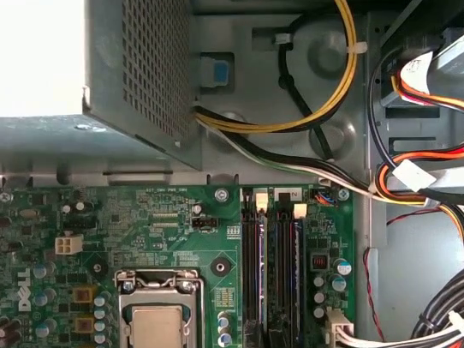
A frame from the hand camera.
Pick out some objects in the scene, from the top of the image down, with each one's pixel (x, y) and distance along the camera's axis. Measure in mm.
black cable bundle: [286, 80]; 210 mm
white power connector: [73, 244]; 195 mm

